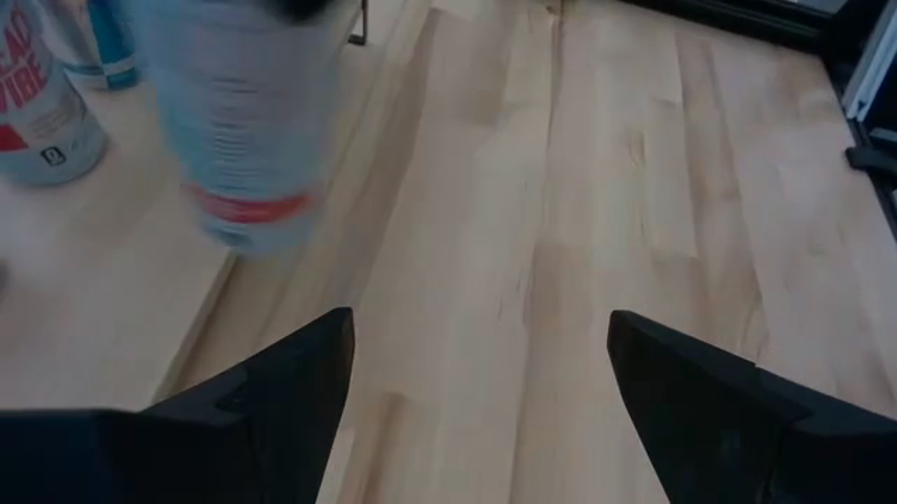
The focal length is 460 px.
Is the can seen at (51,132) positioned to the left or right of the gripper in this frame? Left.
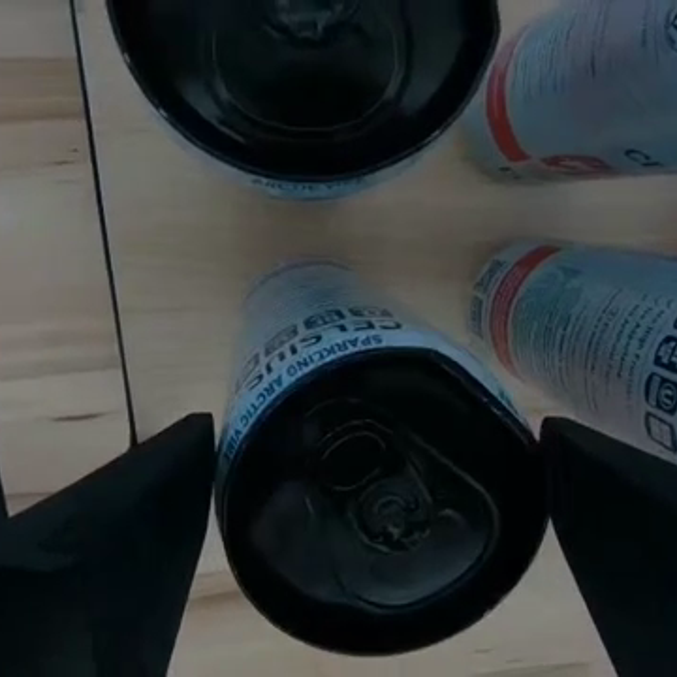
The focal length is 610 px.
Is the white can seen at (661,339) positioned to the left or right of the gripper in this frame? Right.
